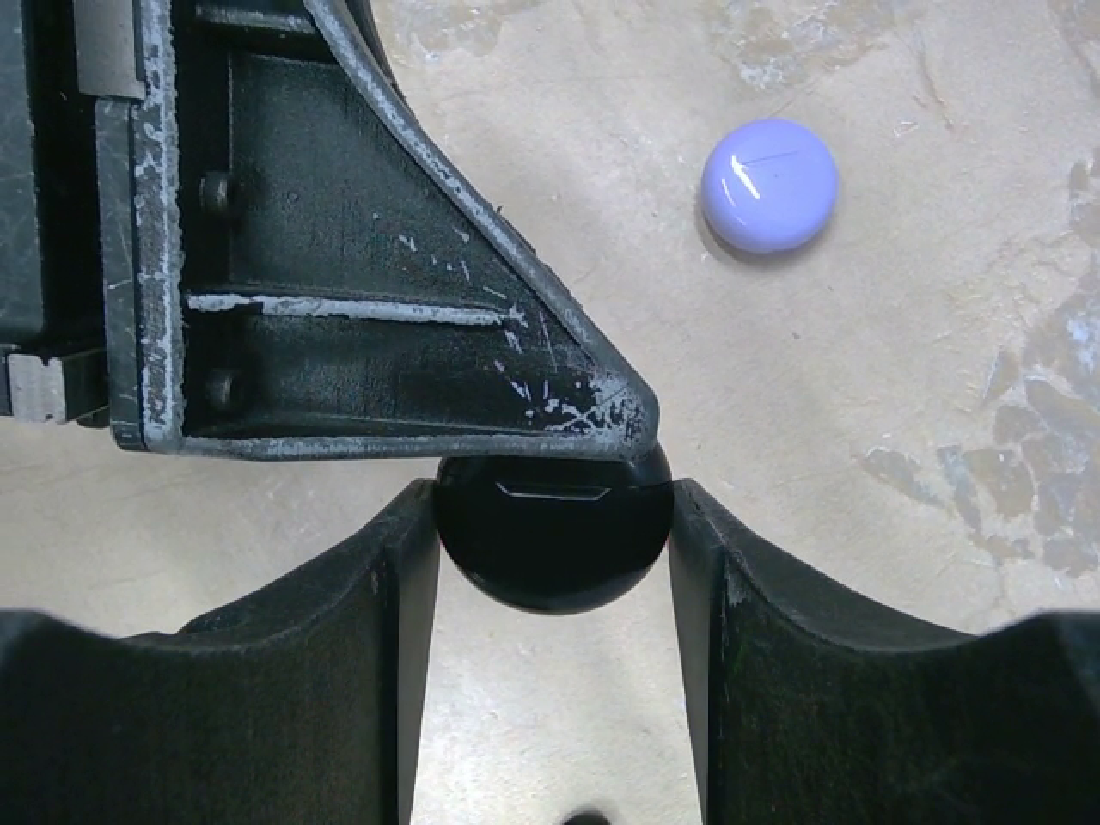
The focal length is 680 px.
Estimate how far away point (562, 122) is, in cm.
27.0
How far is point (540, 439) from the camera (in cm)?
11.9
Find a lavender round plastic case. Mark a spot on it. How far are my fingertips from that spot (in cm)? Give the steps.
Where the fingertips would meet: at (556, 493), depth ≈ 15.0 cm
Lavender round plastic case: at (769, 184), depth ≈ 24.4 cm
Forward = object depth - fingertip depth = 24.4 - 15.0 = 9.4 cm
Right of the fingertips ≈ 7.6 cm
Down from the fingertips ≈ -10.2 cm
Total distance = √(forward² + right² + down²) = √(9.4² + 7.6² + (-10.2)²) = 15.8 cm
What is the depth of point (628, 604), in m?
0.256
